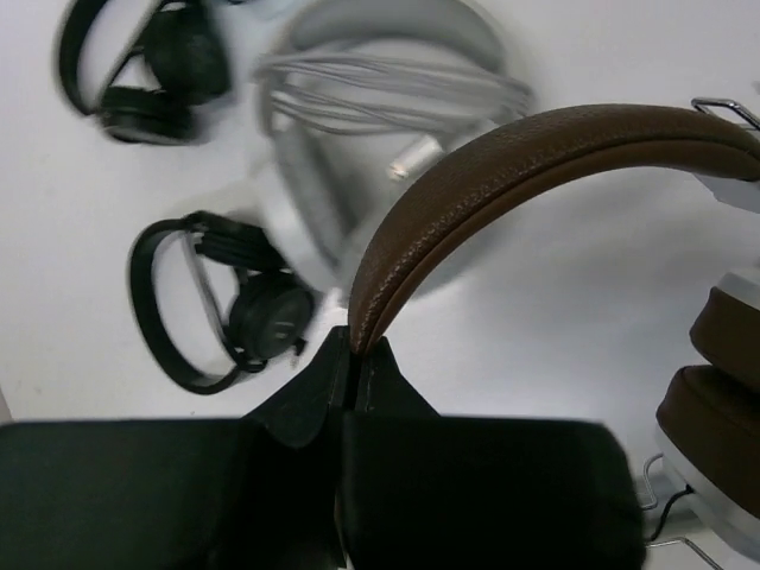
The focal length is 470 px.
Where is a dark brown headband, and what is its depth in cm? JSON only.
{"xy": [529, 157], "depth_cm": 10.6}
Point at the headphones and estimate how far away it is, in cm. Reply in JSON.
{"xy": [178, 42], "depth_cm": 34.0}
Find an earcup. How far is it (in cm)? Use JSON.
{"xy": [273, 309], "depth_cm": 33.9}
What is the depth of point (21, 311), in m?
0.471
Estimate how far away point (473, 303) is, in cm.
35.5
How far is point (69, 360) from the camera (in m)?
0.461
